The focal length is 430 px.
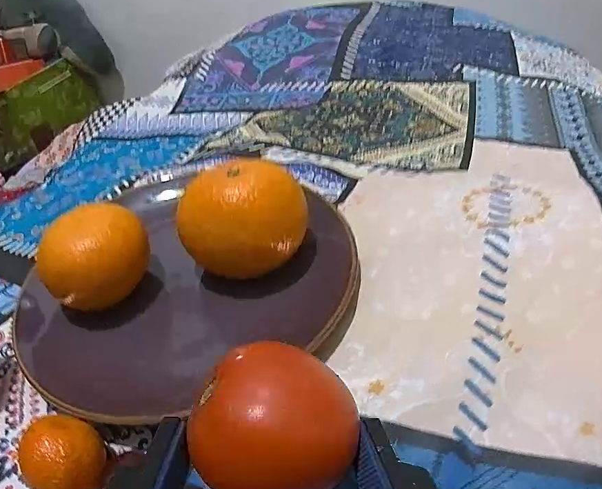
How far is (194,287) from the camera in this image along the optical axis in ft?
0.74

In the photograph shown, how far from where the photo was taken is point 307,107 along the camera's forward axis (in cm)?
45.1

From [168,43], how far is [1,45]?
0.65 meters

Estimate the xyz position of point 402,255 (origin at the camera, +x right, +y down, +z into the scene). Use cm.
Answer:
(5.3, 0.5, 22.2)

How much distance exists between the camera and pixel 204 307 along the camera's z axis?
21.1 centimetres

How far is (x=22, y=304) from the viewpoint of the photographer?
0.21 m

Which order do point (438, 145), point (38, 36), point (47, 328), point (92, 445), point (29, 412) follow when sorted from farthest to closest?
point (38, 36) → point (438, 145) → point (47, 328) → point (29, 412) → point (92, 445)

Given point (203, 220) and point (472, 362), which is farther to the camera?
point (203, 220)

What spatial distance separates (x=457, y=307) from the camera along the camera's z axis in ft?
0.61

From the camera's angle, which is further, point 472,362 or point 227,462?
point 472,362

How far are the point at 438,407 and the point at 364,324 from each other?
0.05 metres

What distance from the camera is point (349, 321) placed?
19.5 centimetres

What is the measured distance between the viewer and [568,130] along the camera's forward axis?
13.52 inches

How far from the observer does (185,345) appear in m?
0.19

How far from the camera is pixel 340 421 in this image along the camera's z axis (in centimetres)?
9.6

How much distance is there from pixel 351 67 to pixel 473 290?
0.38 meters

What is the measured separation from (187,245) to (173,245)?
0.148 ft

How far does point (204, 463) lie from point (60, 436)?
77 mm

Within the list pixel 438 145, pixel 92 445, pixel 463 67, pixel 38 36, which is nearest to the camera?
pixel 92 445

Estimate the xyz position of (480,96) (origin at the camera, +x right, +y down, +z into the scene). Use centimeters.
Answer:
(18.6, -16.1, 40.2)

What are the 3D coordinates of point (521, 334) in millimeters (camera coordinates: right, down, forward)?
(98, 35, 167)

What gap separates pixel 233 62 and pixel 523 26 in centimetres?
107.6

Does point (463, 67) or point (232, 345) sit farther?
point (463, 67)
